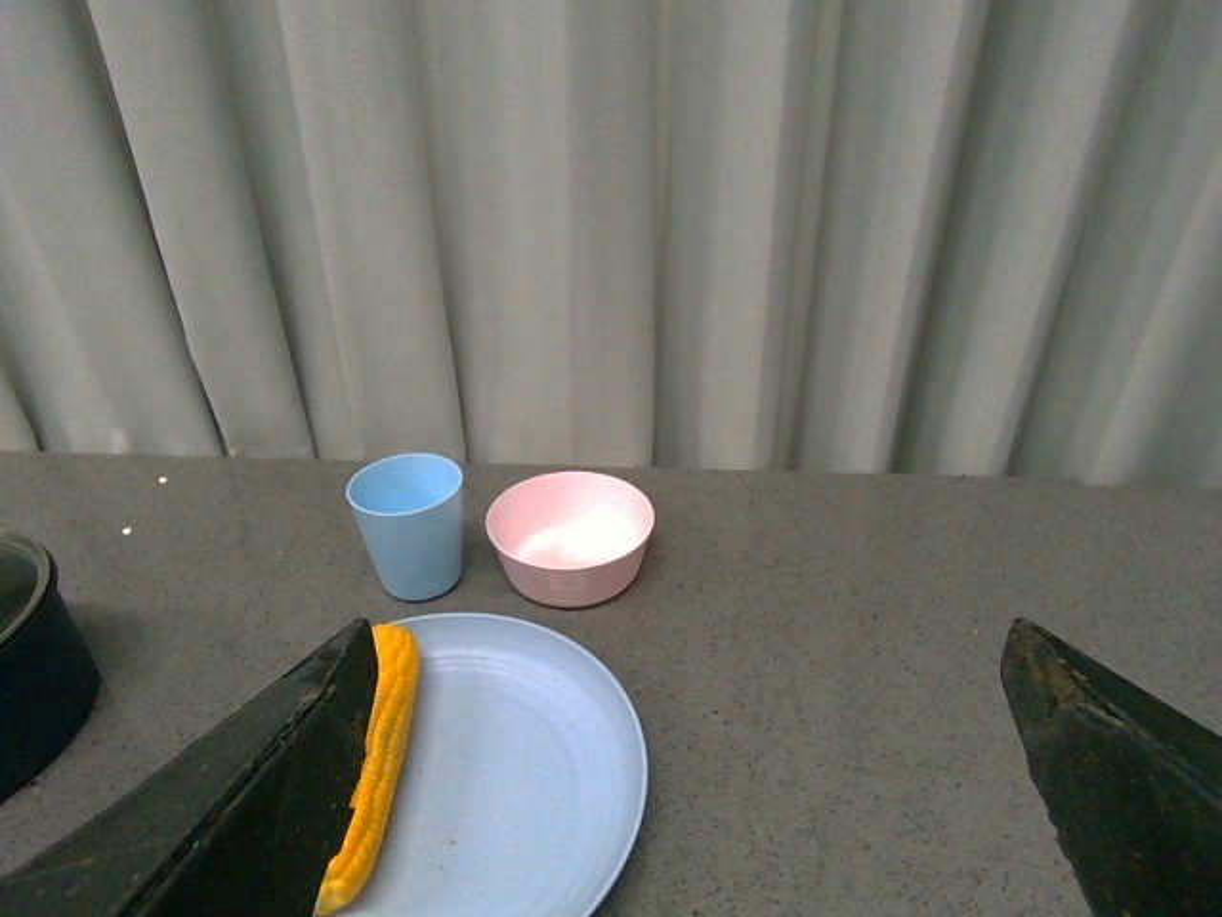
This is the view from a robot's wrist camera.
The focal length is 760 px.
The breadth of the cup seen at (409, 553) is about 6.5 centimetres.
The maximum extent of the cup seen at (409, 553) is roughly 10.1 centimetres.
